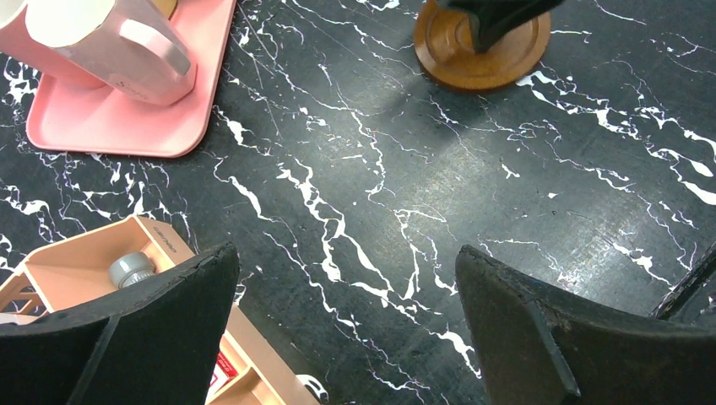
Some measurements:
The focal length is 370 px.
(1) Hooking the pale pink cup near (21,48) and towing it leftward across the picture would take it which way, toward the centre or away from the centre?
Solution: away from the centre
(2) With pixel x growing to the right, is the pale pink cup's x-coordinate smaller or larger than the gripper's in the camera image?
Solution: smaller
